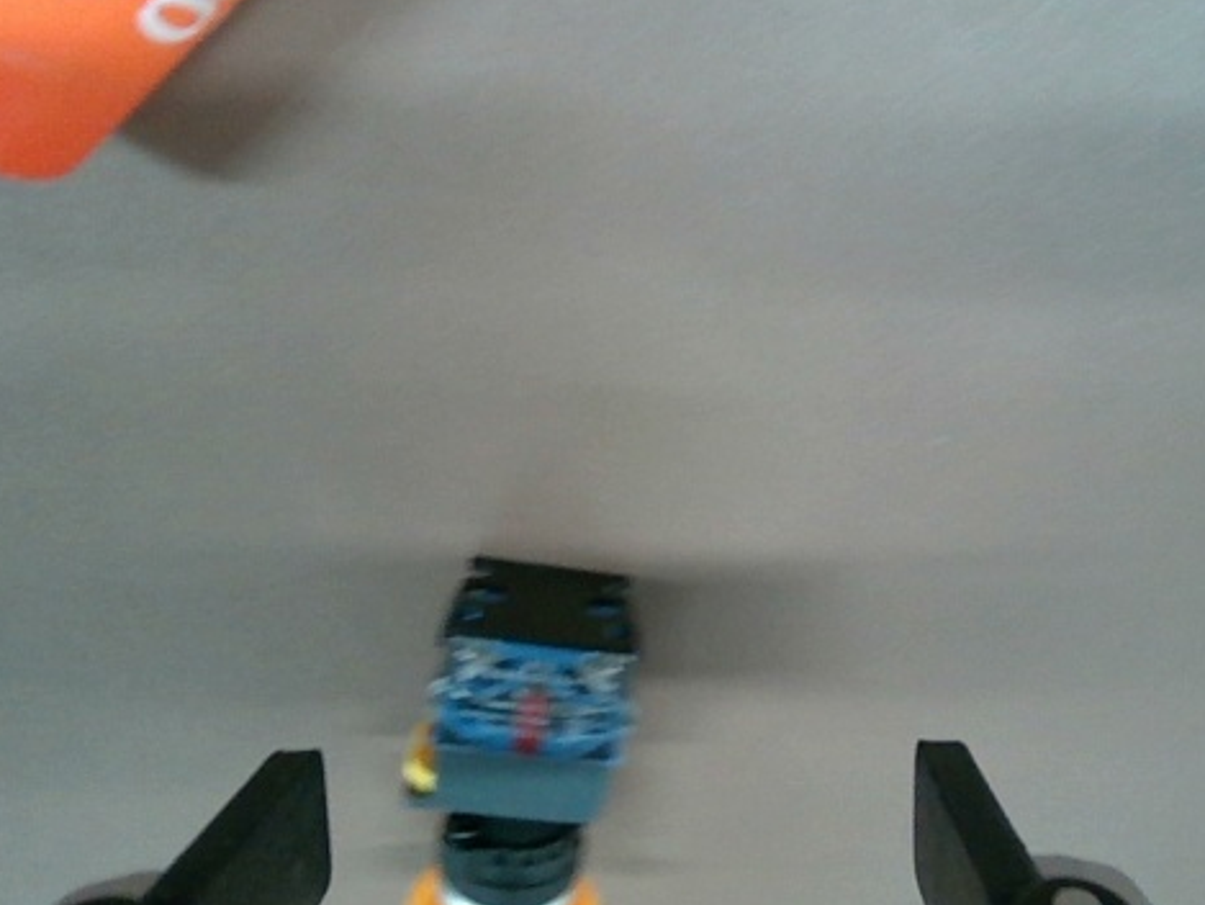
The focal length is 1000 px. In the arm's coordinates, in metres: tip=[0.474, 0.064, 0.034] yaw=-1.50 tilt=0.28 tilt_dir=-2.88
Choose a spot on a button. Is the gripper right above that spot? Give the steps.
Button: at (527, 726)
Going straight down, the gripper lands at: (626, 696)
Gap right in the image ≈ -0.018 m
Gap up in the image ≈ -0.005 m
Image right, in the arm's axes = (cos(yaw), sin(yaw)) = (cos(-1.50), sin(-1.50)) = (0.071, -0.997)
Image up, in the arm's axes = (-sin(yaw), cos(yaw)) = (0.997, 0.071)
Move = gap right · image right + gap up · image up = -0.018 · (0.071, -0.997) + (-0.005) · (0.997, 0.071) = (-0.006, 0.018) m
Target = tip + move = (0.474, 0.064) + (-0.006, 0.018) = (0.468, 0.082) m
Length of the move = √((-0.006)² + 0.018²) = 0.019 m
Lined up (within 0.02 m)? 0.019 < 0.02, so yes
